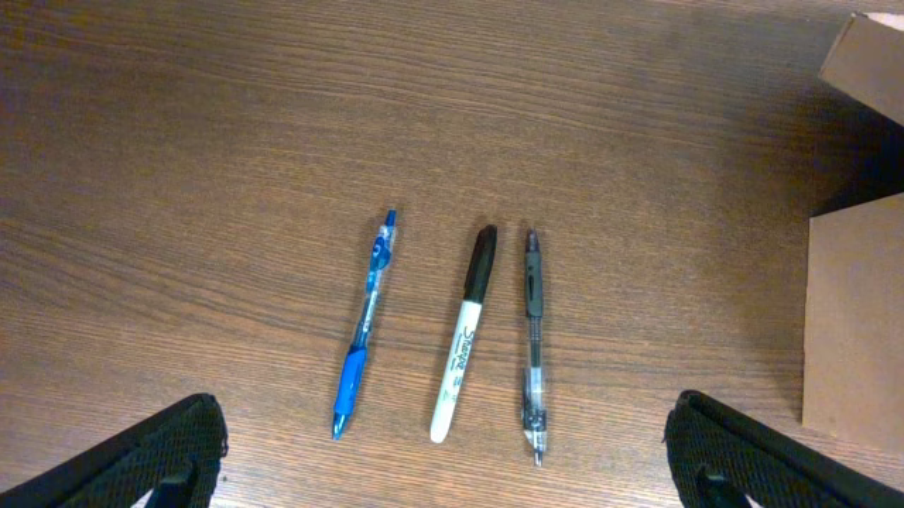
| the blue pen at (x=356, y=359) lateral offset from jaws | left 2 inches |
| TCP to the blue pen at (x=356, y=359) along tool axis | 6 inches |
| end effector tip to the Sharpie marker at (x=485, y=247) distance | 8 inches |
